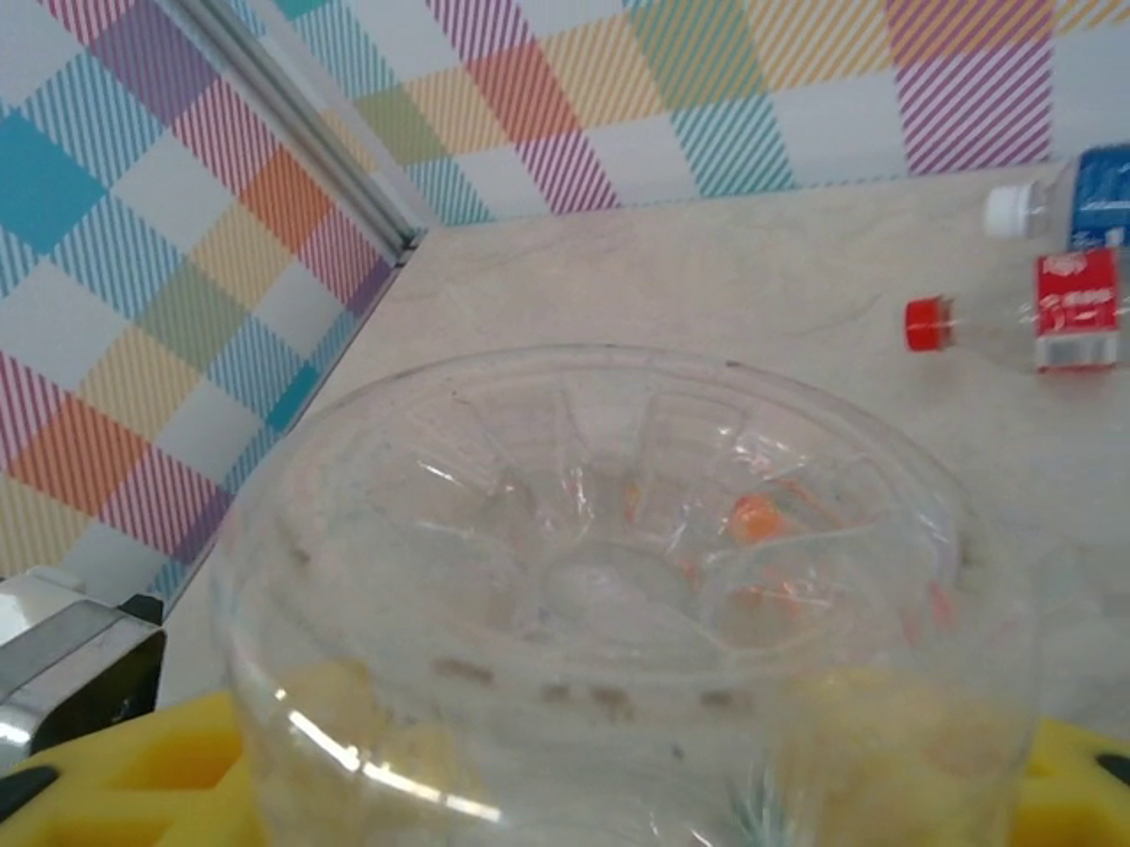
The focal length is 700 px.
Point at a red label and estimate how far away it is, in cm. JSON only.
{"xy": [1077, 283], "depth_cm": 32.9}
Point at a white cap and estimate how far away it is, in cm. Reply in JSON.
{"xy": [1010, 202], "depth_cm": 39.3}
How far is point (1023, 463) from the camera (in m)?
0.354
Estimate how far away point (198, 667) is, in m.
0.574
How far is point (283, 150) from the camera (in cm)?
77.4
